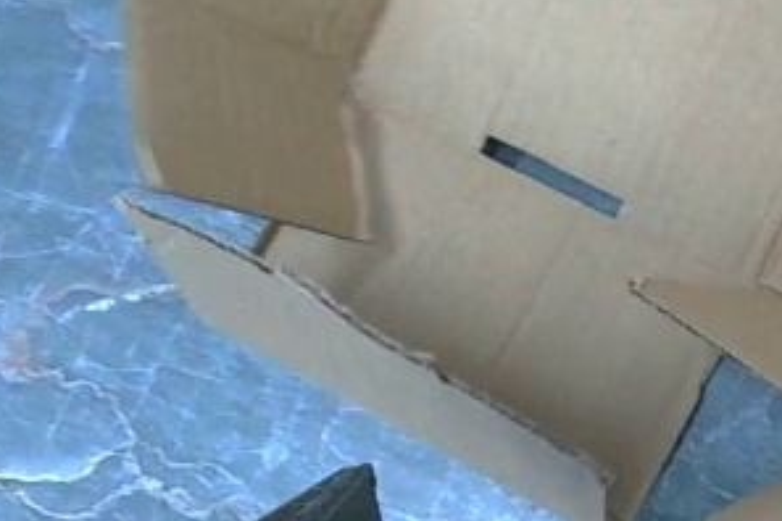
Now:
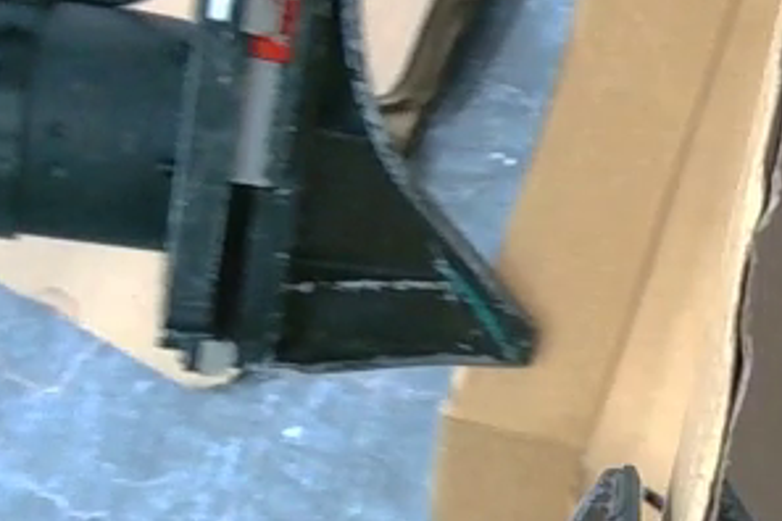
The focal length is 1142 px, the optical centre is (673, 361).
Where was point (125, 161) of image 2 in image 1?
out of view
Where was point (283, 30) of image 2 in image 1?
out of view
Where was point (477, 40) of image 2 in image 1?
out of view
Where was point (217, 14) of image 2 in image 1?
out of view
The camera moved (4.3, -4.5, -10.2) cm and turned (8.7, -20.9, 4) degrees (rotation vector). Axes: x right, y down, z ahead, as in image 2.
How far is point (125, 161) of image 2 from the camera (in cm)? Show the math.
In image 1: out of view, so can't triangulate
Depth by eye ≈ 25.2 cm
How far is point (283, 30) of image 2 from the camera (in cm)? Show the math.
In image 1: out of view, so can't triangulate
Depth by eye ≈ 24.7 cm
